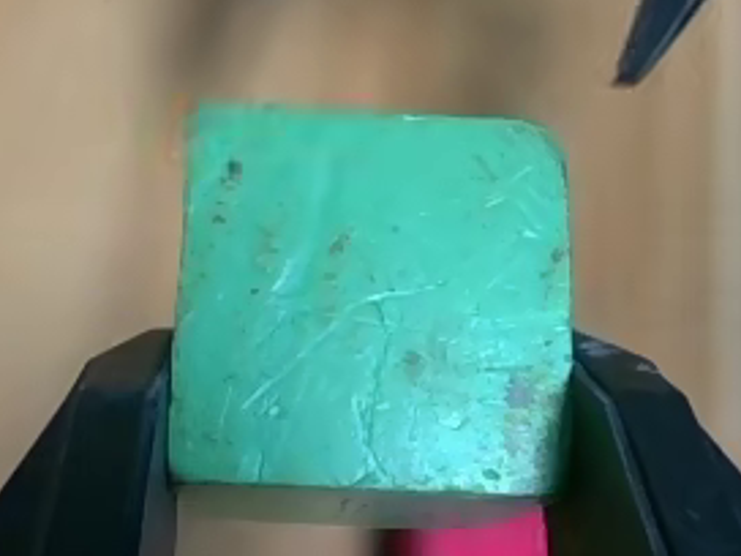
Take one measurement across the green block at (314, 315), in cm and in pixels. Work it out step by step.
Actual size ≈ 3.9 cm
Endpoints: (176, 307), (570, 330)
Apparent size = sqrt((570 - 176)^2 + (330 - 307)^2) = 395 px
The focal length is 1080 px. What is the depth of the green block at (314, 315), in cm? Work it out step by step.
Distance from the camera = focal length * actual size / apparent size = 1080 * 3.9 / 395 = 10.7 cm
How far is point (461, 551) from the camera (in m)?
0.206
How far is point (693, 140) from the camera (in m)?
0.297
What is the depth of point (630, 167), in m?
0.292
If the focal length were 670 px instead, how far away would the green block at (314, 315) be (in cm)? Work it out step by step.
Distance from the camera = focal length * actual size / apparent size = 670 * 3.9 / 395 = 6.6 cm
